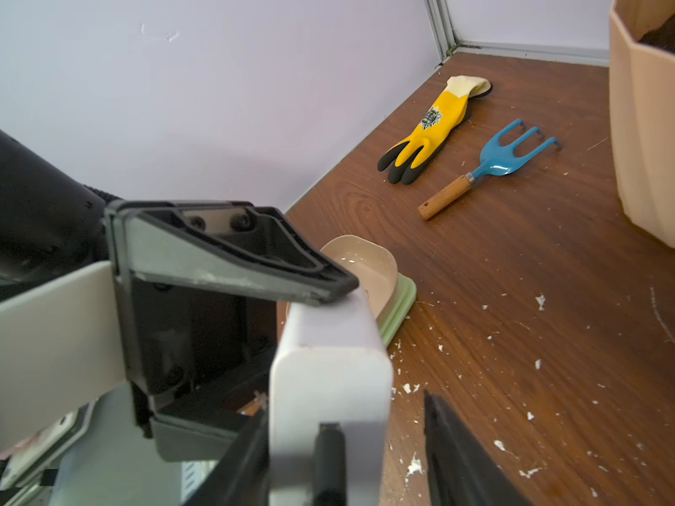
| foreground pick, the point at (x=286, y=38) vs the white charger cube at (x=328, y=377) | the white charger cube at (x=328, y=377) |
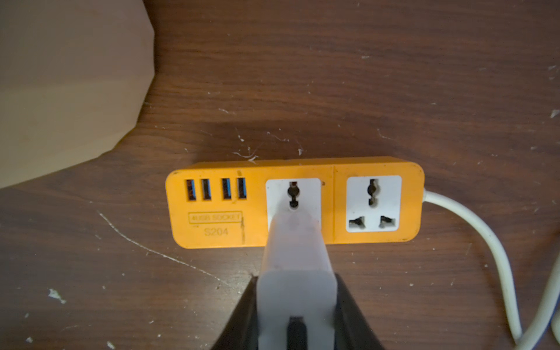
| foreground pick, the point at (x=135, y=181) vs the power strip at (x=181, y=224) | the power strip at (x=181, y=224) |
